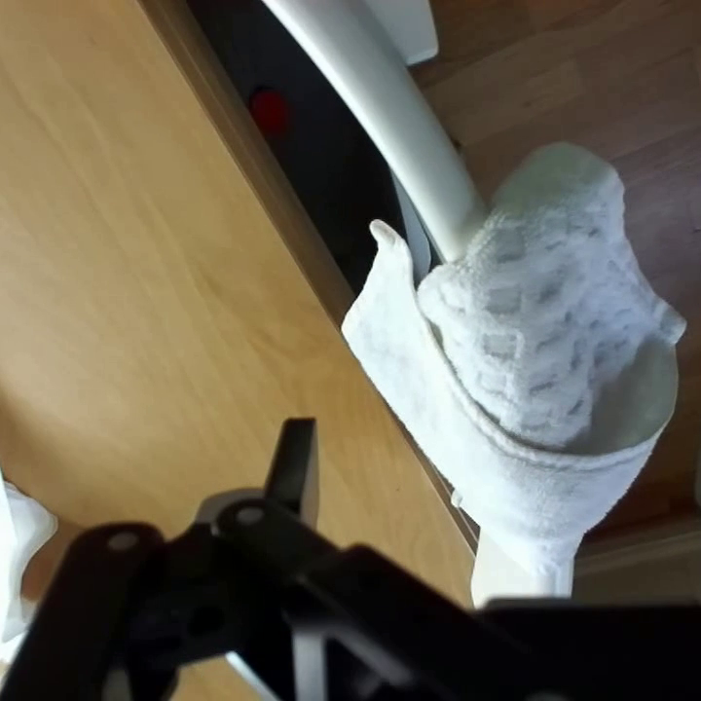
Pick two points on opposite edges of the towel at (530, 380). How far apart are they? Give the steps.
Physical size ≈ 14.2 cm
Edge pixels: (411, 434), (678, 315)
Size in the image = √((678 − 411)² + (434 − 315)²) = 292 px
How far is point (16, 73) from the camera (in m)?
0.400
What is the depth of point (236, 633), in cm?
11.6
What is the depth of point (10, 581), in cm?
56.2
